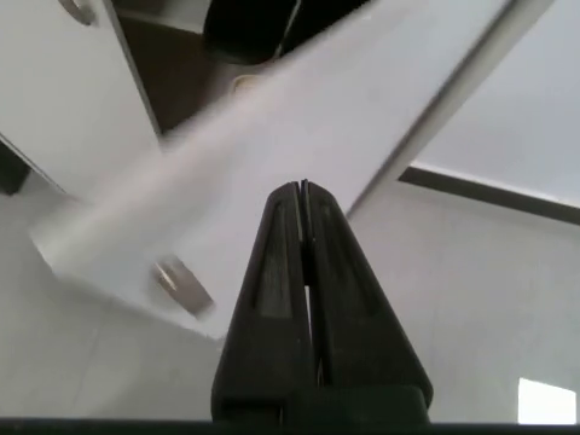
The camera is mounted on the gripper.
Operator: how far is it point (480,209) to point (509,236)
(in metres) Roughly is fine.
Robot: 0.10
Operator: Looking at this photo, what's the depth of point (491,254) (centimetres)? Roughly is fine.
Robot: 107
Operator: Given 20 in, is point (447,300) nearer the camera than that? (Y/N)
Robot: N
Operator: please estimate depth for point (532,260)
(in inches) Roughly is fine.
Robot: 42
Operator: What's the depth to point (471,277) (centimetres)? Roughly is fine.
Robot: 106
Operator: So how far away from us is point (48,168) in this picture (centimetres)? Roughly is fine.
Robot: 69
